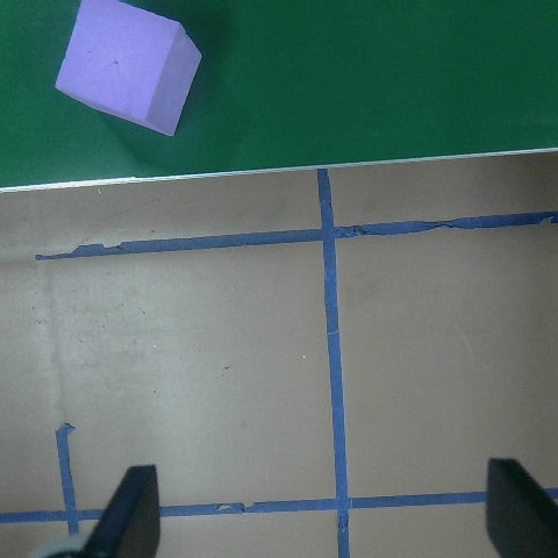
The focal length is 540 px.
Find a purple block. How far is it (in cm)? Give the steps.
Position in the image: (127, 80)
Endpoints: (70, 41), (191, 85)
Apparent size = sqrt((191 - 70)**2 + (85 - 41)**2) = 129 px
True size ~ 7.7 cm
Depth = focal length * true size / apparent size = 540 * 7.7 / 129 = 32.2 cm
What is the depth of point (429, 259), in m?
0.451
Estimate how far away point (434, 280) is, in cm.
45.3
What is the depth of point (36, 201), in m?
0.457
